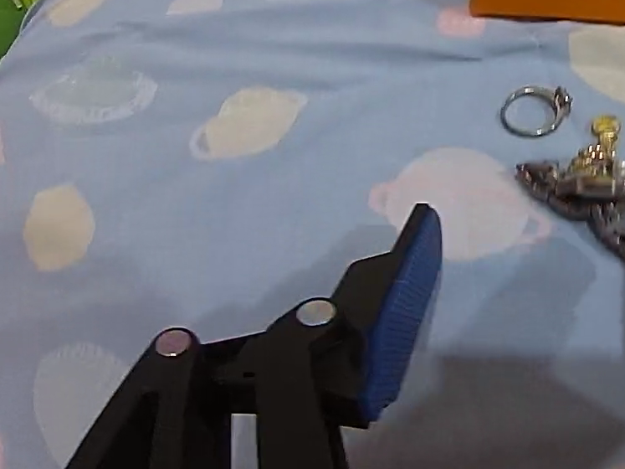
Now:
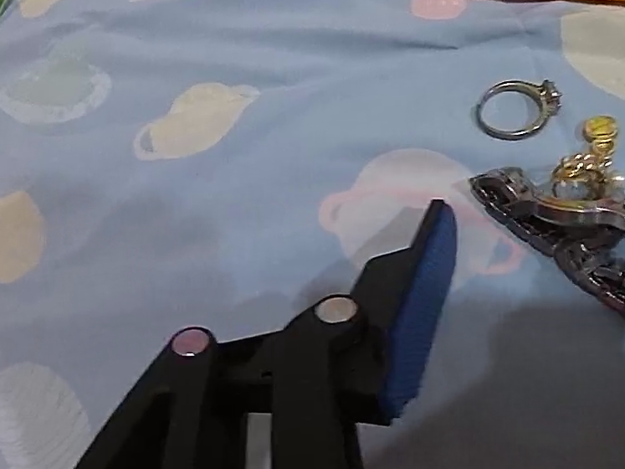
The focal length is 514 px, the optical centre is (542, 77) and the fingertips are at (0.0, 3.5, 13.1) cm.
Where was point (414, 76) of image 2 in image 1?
[446, 84]
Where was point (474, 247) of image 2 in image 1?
[506, 227]
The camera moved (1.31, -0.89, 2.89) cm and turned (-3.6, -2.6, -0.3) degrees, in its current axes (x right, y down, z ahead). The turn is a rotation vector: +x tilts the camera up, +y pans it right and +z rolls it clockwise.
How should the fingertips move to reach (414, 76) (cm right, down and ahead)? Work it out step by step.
In image 1: (446, 84)
Lens distortion: small
Without the rotation = (446, 84) rotated by (3.6, 2.6, 0.3) degrees = (470, 51)
Shift in x = 470 - 414 = 56 px
Pixels from centre = 470 - 542 = -72 px
Depth = (focal length * move right - pixels from centre * move ahead) / shift = (514 * 1.31 - (-72) * 2.89) / 56 = (673.34 - (-208.08)) / 56 = 881.42 / 56 = 15.7 cm
Right of the camera = (x - centre x) * depth / focal length = (414 - 542) * 15.7 / 514 = -3.9 cm
Down from the camera = (y - centre y) * depth / focal length = (76 - 77) * 15.7 / 514 = 0.0 cm
From the fingertips = (right, down, depth) - fingertips = (-3.9, 0.0, 15.7) - (0.0, 3.5, 13.1) = (-3.9, -3.5, 2.6) cm
Between the fingers? no
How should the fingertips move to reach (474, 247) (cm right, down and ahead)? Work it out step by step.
In image 1: (506, 227)
Lens distortion: small
Without the rotation = (506, 227) rotated by (3.6, 2.6, 0.3) degrees = (529, 192)
Shift in x = 529 - 474 = 55 px
Pixels from centre = 529 - 542 = -13 px
Depth = (focal length * move right - pixels from centre * move ahead) / shift = (514 * 1.31 - (-13) * 2.89) / 55 = (673.34 - (-37.57)) / 55 = 710.91 / 55 = 12.9 cm
Right of the camera ~ -1.8 cm
Down from the camera ~ 4.5 cm
From the fingertips = (right, down, depth) - fingertips = (-1.8, 4.5, 12.9) - (0.0, 3.5, 13.1) = (-1.8, 1.0, -0.2) cm
Between the fingers? yes
